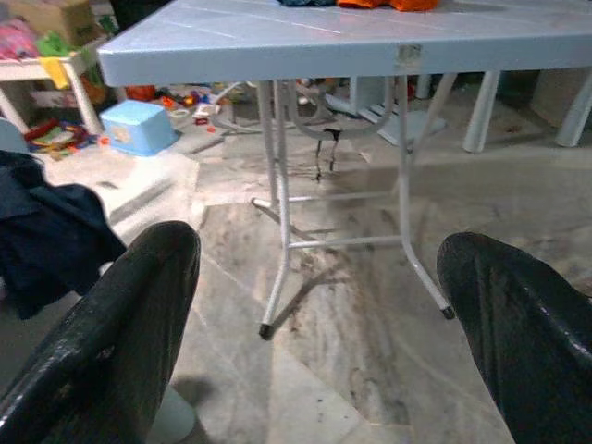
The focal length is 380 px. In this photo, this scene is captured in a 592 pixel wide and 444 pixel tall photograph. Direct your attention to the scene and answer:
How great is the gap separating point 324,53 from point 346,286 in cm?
76.1

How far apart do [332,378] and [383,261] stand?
0.409 meters

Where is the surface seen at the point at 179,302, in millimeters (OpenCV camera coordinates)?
(-28, 19, 86)

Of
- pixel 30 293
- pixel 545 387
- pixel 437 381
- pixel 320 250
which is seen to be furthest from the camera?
pixel 320 250

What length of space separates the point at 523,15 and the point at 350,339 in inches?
29.51

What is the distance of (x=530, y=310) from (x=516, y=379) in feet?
0.049

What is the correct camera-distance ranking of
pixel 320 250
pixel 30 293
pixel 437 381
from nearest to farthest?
pixel 30 293 → pixel 437 381 → pixel 320 250

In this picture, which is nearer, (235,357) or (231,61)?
(231,61)

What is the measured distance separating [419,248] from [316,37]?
0.871 m

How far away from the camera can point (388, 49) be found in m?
0.443

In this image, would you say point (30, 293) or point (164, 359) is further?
point (30, 293)

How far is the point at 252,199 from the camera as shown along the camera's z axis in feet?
4.628

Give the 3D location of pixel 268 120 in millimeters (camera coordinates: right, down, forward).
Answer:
(-70, -224, 836)

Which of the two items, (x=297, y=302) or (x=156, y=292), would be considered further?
(x=297, y=302)

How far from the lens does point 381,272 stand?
1117 millimetres

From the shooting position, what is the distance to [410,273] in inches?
43.65

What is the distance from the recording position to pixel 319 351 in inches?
36.50

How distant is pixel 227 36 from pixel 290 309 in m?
0.735

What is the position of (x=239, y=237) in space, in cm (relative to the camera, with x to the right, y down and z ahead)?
(-20.5, 5.3, 126.5)

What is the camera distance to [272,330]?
97.7 centimetres

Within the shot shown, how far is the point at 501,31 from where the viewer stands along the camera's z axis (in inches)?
18.85

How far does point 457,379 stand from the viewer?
2.834 feet

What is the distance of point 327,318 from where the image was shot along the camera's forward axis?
999 mm
